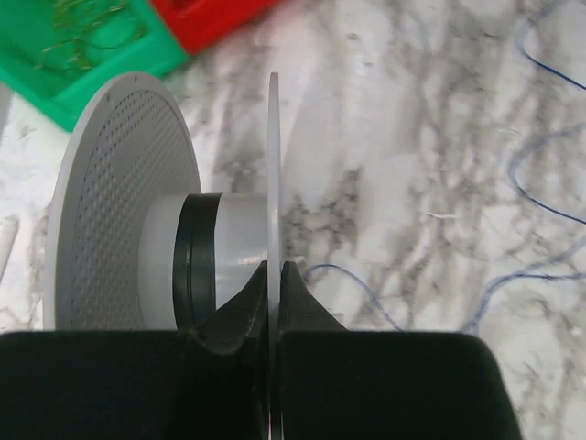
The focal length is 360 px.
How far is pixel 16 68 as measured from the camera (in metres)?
0.261

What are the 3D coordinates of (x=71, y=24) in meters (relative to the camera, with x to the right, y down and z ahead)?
(-0.198, -0.177, 0.314)

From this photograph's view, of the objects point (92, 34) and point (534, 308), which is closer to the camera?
point (534, 308)

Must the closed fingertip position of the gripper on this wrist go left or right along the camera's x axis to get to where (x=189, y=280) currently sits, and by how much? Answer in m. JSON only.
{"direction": "left", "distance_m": 0.039}

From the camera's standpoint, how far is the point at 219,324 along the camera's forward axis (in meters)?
0.082

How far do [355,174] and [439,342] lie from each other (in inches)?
10.54

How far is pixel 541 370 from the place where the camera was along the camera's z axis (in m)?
0.281

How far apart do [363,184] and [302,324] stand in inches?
8.81

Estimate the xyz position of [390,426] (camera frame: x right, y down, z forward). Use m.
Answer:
(0.008, 0.016, 0.028)

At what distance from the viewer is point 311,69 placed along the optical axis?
29.4 centimetres

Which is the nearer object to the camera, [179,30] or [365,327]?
[179,30]

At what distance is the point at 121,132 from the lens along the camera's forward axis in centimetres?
13.9

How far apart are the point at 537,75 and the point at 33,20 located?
16.27 inches

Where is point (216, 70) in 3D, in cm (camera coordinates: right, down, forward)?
(-6.8, -13.1, 30.5)

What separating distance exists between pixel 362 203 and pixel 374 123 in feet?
0.213

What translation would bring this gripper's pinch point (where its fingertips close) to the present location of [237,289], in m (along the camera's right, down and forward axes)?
(-0.018, 0.009, 0.005)

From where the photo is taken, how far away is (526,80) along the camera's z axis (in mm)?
272

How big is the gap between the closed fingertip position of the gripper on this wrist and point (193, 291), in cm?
4.0

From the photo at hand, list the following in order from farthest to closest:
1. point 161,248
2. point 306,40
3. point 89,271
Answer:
point 306,40, point 161,248, point 89,271

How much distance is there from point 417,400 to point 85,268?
0.119m

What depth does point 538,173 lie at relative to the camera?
0.899ft

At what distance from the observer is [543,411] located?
11.13 inches

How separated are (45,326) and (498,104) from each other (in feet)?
1.024

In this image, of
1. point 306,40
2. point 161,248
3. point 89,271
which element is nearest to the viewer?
point 89,271

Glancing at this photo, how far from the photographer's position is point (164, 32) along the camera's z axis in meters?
0.262

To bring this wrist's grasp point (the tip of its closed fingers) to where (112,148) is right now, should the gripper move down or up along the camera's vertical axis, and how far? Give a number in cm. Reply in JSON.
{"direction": "up", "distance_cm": 4.7}
